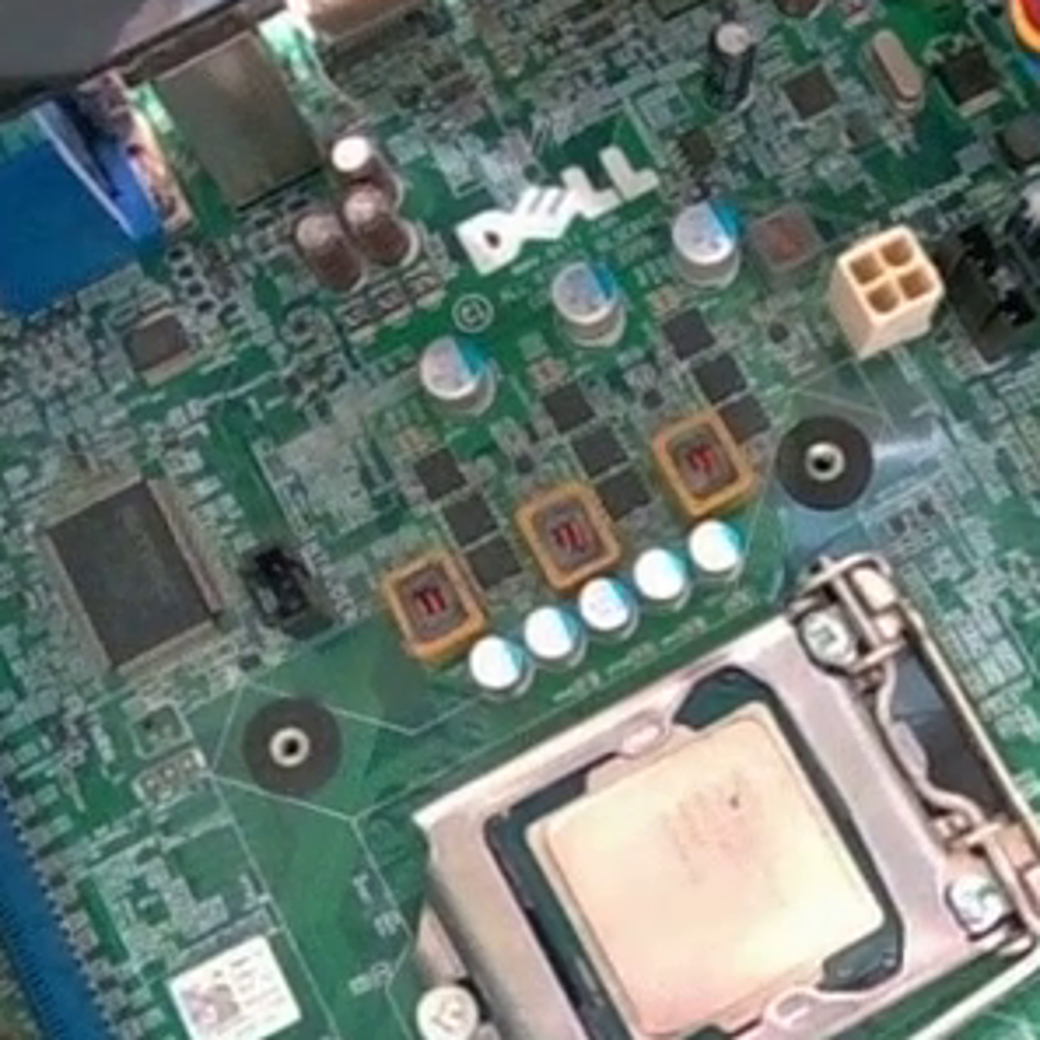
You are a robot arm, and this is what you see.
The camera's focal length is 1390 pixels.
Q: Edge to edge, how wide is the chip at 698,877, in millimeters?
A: 33mm
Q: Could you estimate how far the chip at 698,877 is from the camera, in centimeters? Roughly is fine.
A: 16cm
